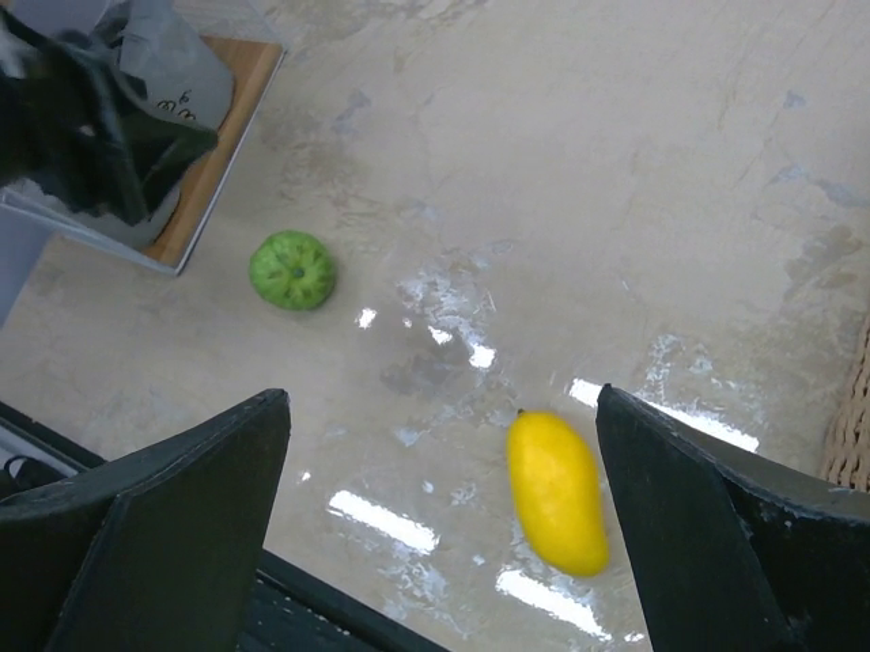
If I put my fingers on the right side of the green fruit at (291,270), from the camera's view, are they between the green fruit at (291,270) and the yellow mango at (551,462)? yes
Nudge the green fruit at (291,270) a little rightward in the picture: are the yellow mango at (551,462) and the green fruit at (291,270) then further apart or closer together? closer together
